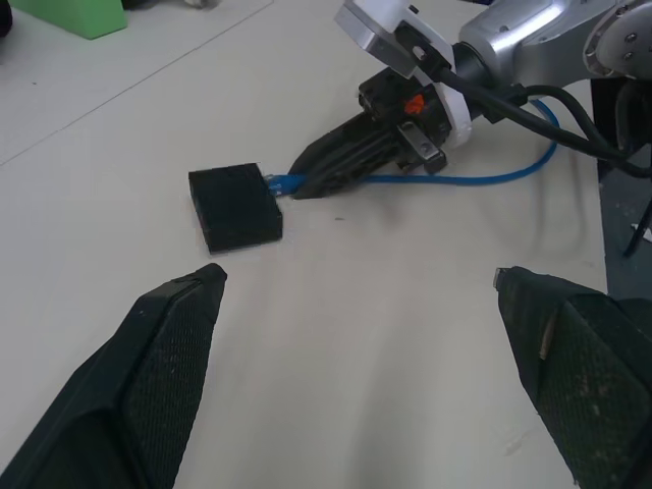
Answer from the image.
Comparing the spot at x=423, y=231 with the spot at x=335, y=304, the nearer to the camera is the spot at x=335, y=304.
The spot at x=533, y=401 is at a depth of 0.08 metres.
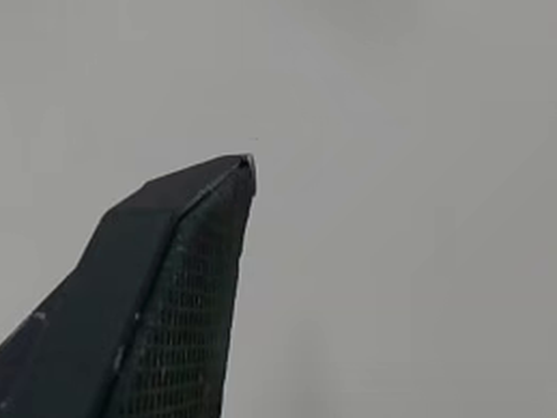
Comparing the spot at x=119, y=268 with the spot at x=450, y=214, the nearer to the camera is the spot at x=119, y=268.
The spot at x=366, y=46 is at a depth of 0.25 metres.
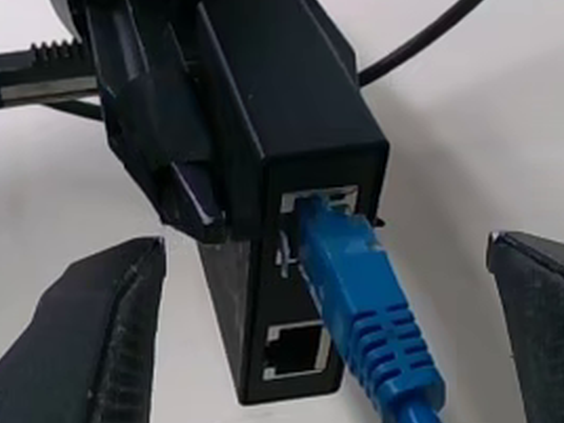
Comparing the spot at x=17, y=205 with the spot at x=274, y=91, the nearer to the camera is the spot at x=274, y=91.
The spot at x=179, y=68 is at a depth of 0.14 metres.
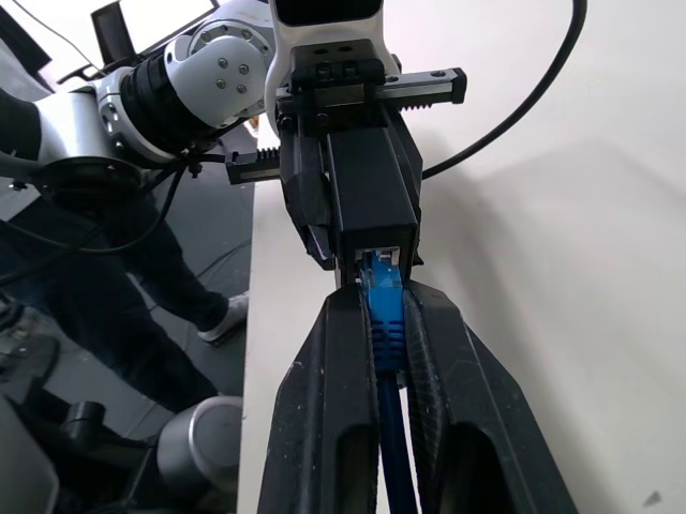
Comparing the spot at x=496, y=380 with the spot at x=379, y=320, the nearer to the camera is the spot at x=496, y=380.
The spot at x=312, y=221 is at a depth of 0.12 metres.
